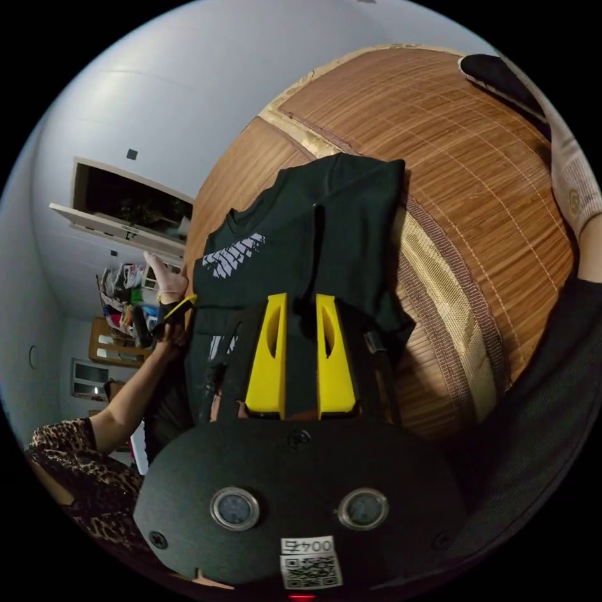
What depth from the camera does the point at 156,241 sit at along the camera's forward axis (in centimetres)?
150.8

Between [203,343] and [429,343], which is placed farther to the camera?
[203,343]

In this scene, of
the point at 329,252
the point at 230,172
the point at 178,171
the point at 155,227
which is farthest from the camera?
the point at 155,227

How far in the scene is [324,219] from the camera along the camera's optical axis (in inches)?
8.21

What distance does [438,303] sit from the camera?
12.4 cm

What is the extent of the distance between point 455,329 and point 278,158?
50.7 centimetres

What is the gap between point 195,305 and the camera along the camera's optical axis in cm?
50.5

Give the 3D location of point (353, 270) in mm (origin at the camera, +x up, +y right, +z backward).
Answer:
(31, 52, -171)

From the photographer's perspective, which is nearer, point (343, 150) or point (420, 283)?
point (420, 283)

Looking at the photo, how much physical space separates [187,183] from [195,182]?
3.75 inches

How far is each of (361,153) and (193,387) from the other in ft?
2.233

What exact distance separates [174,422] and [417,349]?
0.622m

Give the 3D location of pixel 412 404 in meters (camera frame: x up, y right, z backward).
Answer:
(-0.090, 0.097, -0.121)

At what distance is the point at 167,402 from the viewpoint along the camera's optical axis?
0.406 meters

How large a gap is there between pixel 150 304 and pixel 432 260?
3341 millimetres

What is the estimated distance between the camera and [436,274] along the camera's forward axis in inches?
5.06

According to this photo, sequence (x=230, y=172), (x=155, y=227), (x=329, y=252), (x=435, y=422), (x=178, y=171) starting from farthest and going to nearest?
(x=155, y=227) > (x=178, y=171) > (x=230, y=172) > (x=329, y=252) > (x=435, y=422)

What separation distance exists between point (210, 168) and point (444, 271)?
2.221 meters

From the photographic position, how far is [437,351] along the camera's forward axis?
117mm

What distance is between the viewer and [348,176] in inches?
7.73

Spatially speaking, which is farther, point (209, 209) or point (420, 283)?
point (209, 209)

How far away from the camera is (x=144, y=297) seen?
86.82 inches

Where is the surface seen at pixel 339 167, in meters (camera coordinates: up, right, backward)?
(0.191, 0.054, -0.210)
